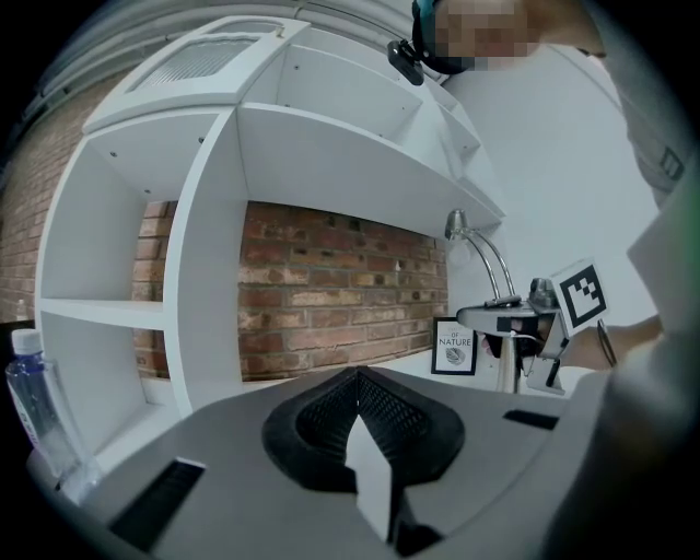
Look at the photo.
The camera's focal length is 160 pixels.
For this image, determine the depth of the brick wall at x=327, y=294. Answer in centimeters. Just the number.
46
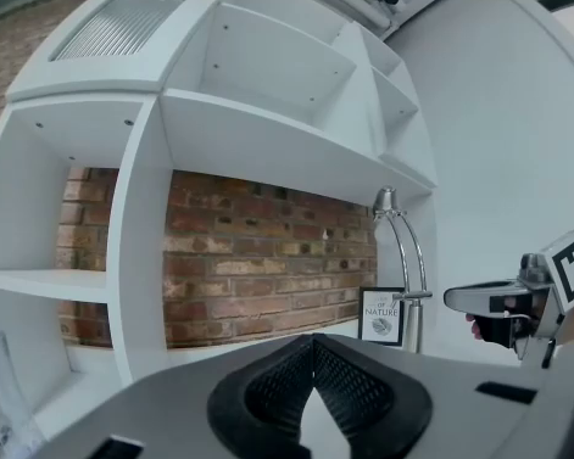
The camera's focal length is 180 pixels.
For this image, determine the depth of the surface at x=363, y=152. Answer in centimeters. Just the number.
33
